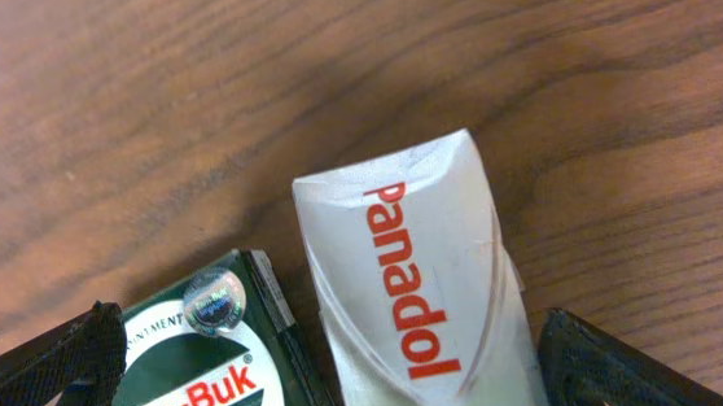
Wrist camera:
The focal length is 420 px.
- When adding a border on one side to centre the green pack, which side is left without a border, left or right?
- Right.
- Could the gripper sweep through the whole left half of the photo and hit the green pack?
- Yes.
